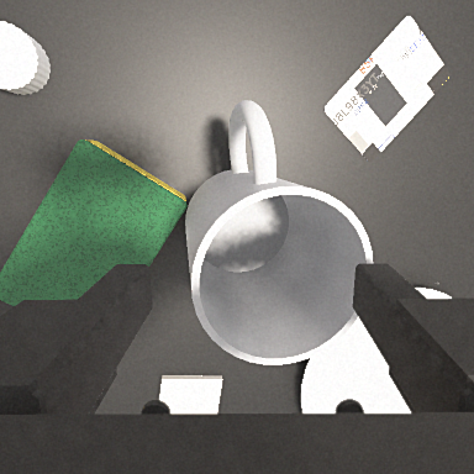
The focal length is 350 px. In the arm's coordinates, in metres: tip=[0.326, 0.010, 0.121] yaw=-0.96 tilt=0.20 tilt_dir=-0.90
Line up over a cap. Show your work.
Cap: at (8, 58)
Going straight down, the gripper lands at: (220, 227)
Gap right in the picture ≈ -0.110 m
Gap up in the picture ≈ 0.099 m
Picture right, in the arm's axes = (cos(yaw), sin(yaw)) = (cos(-0.96), sin(-0.96)) = (0.574, -0.819)
Picture up, in the arm's axes = (-sin(yaw), cos(yaw)) = (0.819, 0.574)
Move = gap right * picture right + gap up * picture up = -0.110 * (0.574, -0.819) + 0.099 * (0.819, 0.574) = (0.018, 0.147) m
Target = tip + move = (0.326, 0.010) + (0.018, 0.147) = (0.344, 0.157) m
Distance to move = sqrt(0.018^2 + 0.147^2) = 0.148 m
Lined up before the move (within 0.02 m)? 0.148 >= 0.02, so no
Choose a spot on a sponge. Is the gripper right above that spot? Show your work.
Sponge: at (89, 227)
Going straight down, the gripper lands at: (220, 227)
Gap right in the picture ≈ -0.078 m
Gap up in the picture ≈ 0.011 m
Picture right, in the arm's axes = (cos(yaw), sin(yaw)) = (cos(-0.96), sin(-0.96)) = (0.574, -0.819)
Picture up, in the arm's axes = (-sin(yaw), cos(yaw)) = (0.819, 0.574)
Move = gap right * picture right + gap up * picture up = -0.078 * (0.574, -0.819) + 0.011 * (0.819, 0.574) = (-0.036, 0.070) m
Target = tip + move = (0.326, 0.010) + (-0.036, 0.070) = (0.290, 0.080) m
Distance to move = sqrt((-0.036)^2 + 0.070^2) = 0.079 m
Lined up (within 0.02 m)? 0.079 >= 0.02, so no
